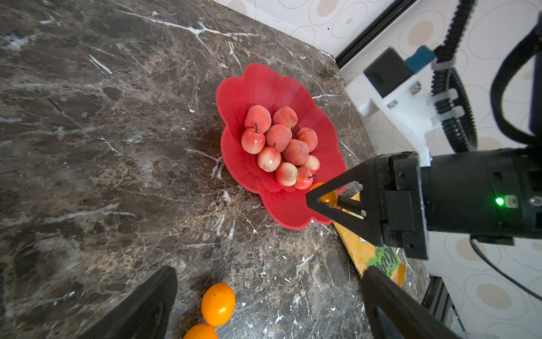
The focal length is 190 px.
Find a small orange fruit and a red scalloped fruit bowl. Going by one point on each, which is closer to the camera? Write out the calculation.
Small orange fruit: pixel (219, 297), depth ~ 18.4 cm
Red scalloped fruit bowl: pixel (264, 88), depth ~ 32.4 cm
Depths: 18.4 < 32.4
Closer: small orange fruit
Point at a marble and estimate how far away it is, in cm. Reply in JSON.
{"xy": [123, 198], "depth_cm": 18.8}
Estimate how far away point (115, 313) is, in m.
0.065
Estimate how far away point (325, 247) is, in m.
0.327
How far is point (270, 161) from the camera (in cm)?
27.9
